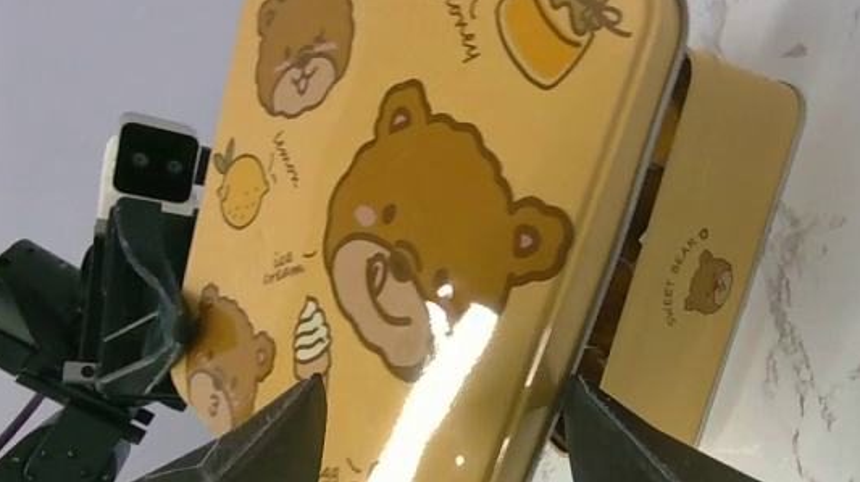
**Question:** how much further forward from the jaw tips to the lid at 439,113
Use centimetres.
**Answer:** 6.1 centimeters

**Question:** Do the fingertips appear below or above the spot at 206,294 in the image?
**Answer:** below

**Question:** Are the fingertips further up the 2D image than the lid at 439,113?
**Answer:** no

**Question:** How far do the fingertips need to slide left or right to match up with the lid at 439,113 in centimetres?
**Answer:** 0.1 centimeters left

